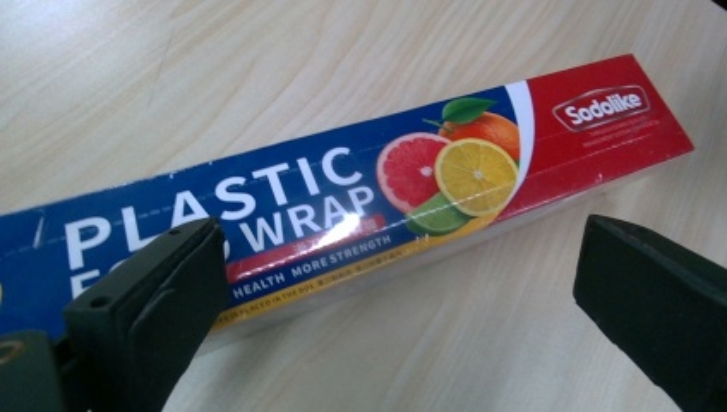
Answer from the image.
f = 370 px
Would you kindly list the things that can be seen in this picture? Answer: A box of plastic food wrap and the black fingers of a gripper are in view.
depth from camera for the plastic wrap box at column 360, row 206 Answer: 117 mm
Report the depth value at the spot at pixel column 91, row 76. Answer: 169 mm
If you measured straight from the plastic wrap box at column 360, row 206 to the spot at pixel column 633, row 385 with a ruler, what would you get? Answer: 163 mm
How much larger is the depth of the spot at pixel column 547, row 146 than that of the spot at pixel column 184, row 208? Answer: 31 mm
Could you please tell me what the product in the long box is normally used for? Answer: It is normally used for covering or wrapping food to keep it fresh.
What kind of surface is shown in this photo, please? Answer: A light wood-grain surface.
